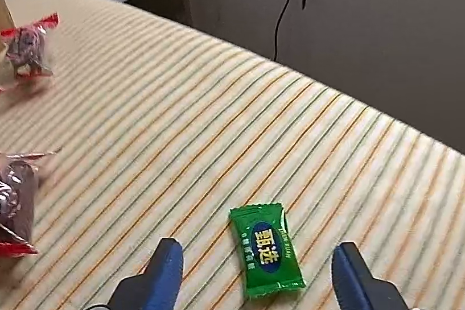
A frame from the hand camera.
The green packet located at 266,248 is roughly 0.9 inches across.
In camera coordinates, the green packet located at 266,248 has a depth of 6.0 inches.
